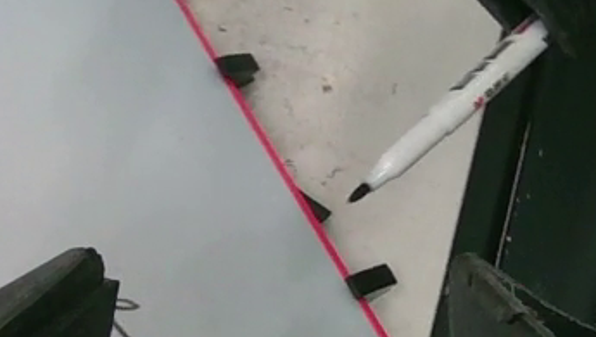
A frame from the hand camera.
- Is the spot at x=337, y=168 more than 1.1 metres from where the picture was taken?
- no
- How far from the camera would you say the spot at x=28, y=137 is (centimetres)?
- 33.9 centimetres
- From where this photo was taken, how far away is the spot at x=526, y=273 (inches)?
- 16.8 inches
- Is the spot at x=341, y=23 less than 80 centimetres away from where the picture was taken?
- yes
